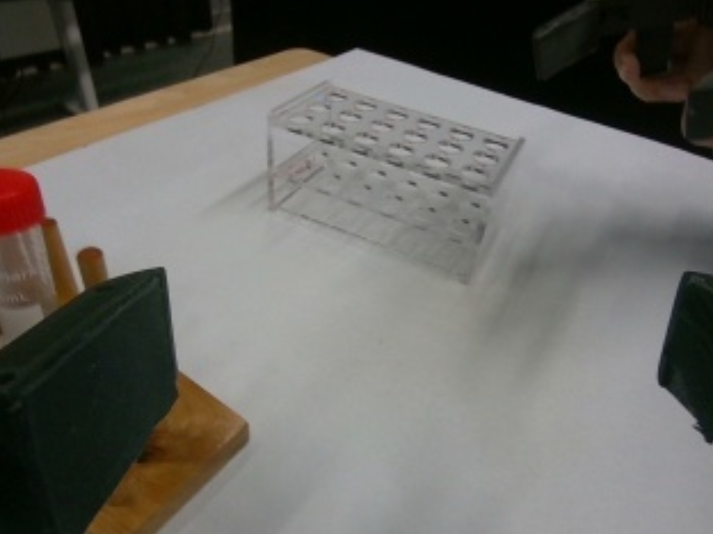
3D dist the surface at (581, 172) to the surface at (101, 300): 46.4 cm.
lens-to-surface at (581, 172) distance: 45.7 cm.
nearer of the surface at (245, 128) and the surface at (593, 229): The surface at (593, 229).
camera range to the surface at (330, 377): 25.6 cm.
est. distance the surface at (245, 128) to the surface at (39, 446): 43.7 cm.
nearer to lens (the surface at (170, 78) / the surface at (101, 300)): The surface at (101, 300).
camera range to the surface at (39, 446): 5.9 cm.
